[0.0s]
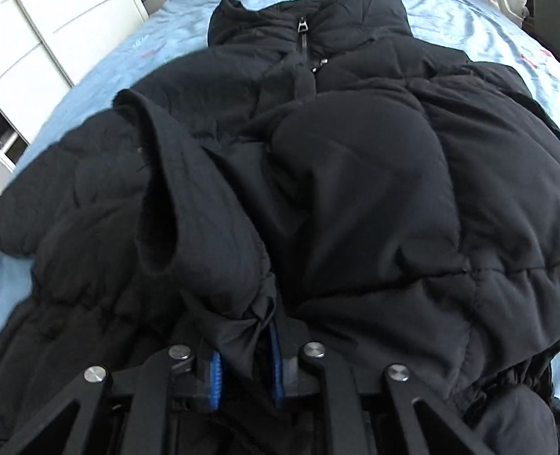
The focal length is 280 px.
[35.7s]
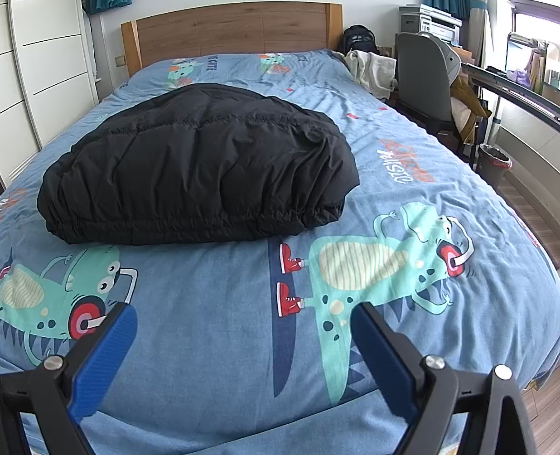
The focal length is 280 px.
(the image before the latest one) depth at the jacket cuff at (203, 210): 7.7 cm
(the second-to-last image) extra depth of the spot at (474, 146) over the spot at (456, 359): 2.1 cm
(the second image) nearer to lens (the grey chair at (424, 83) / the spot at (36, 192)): The spot at (36, 192)
